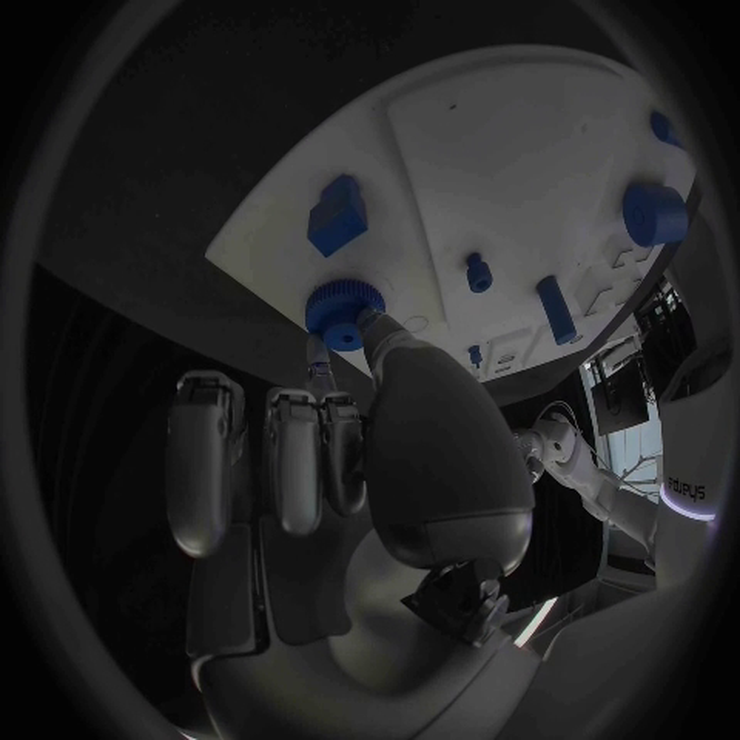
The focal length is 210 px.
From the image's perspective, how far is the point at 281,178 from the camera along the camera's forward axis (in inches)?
2.87

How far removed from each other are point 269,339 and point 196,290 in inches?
3.17

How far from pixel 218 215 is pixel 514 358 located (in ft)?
1.113

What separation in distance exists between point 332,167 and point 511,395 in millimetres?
653

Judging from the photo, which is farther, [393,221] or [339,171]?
[393,221]

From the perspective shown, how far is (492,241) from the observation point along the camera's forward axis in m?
0.090

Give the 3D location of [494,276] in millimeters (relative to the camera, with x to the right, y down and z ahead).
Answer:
(82, -47, 112)

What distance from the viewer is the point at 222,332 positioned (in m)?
0.171

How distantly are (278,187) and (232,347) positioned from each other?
164 millimetres

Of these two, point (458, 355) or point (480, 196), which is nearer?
point (480, 196)

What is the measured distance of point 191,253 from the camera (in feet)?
0.319

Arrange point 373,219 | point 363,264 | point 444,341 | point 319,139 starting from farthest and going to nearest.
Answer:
point 444,341 > point 363,264 > point 373,219 > point 319,139

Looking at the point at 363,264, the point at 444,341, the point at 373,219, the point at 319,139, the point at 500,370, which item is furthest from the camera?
the point at 500,370

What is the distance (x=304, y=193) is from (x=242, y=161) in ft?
0.109

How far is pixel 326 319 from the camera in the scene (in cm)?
14.4

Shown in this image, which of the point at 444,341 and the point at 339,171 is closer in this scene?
the point at 339,171

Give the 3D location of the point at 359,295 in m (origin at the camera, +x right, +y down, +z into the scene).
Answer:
(-0.003, -0.037, 0.127)

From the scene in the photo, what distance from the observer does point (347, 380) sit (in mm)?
291

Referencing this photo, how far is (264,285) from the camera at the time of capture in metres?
0.127

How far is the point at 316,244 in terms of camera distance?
7.5 cm

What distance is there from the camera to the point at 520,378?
38.3cm

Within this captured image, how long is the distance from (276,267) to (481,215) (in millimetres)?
116

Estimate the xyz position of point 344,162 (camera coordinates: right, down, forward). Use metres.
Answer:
(-0.009, -0.070, 0.071)
